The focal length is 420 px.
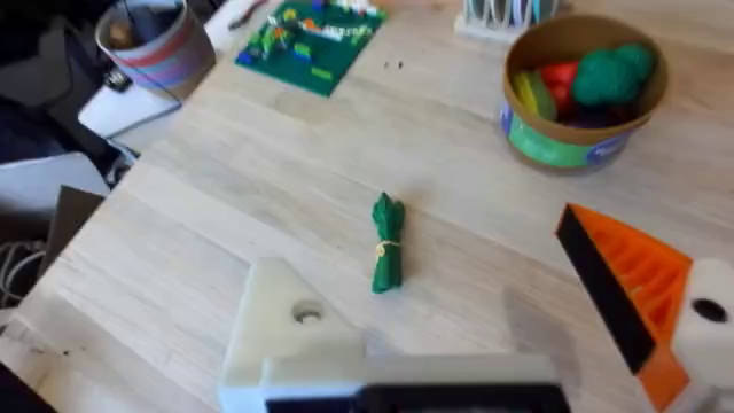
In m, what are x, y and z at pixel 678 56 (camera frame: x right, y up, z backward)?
(0.359, 0.176, -0.477)

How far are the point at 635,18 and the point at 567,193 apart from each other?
0.26 meters

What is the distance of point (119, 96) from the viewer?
682 mm

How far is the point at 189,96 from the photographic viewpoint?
22.15 inches

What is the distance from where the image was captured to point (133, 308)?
447 millimetres

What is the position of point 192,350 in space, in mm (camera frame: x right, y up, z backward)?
(-172, -140, -419)

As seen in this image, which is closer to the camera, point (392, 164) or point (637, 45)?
point (637, 45)

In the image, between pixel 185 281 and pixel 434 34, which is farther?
pixel 434 34

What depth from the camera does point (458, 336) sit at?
1.265ft

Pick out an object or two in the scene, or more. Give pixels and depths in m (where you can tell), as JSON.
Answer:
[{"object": "green brick board", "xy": [311, 36], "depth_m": 0.571}, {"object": "bare white holder", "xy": [288, 334]}, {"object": "green vegetable", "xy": [389, 243], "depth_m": 0.409}, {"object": "cup", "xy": [155, 47], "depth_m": 0.557}, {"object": "bucket", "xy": [579, 96], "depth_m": 0.383}]

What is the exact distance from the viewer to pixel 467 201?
0.44m

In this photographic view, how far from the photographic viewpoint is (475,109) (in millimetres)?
488

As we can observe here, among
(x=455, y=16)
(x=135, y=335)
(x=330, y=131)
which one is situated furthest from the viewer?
(x=455, y=16)

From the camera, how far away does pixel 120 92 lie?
2.254 ft

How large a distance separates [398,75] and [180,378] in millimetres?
420

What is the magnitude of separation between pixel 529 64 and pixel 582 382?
30.5 centimetres

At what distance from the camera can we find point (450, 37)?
0.54 m
